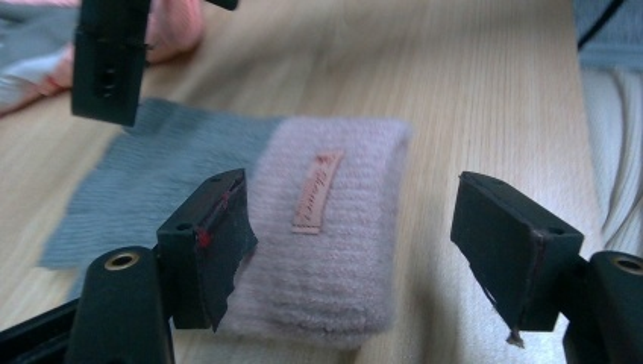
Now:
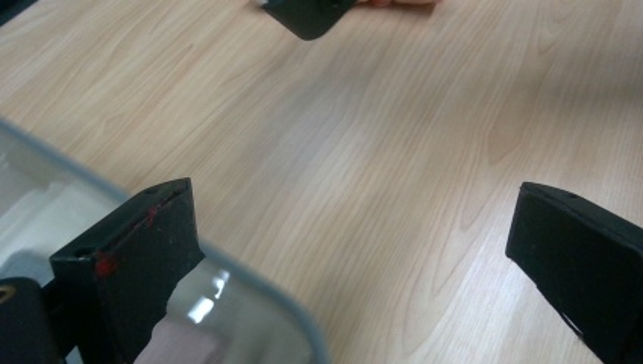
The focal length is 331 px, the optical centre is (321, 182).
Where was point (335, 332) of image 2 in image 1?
out of view
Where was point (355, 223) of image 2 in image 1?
out of view
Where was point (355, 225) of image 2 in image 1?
out of view
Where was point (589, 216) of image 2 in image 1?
on the gripper
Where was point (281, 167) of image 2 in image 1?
out of view
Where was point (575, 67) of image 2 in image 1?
[381, 75]
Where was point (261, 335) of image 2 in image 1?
out of view
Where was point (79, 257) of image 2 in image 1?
on the gripper
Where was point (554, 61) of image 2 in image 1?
[350, 76]
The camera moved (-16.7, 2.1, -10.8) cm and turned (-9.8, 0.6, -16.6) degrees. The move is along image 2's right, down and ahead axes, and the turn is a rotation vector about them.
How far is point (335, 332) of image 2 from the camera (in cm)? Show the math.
In image 1: out of view, so can't triangulate
Estimated depth ≈ 19.9 cm
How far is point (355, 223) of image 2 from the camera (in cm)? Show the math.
In image 1: out of view, so can't triangulate
Estimated depth ≈ 22.9 cm
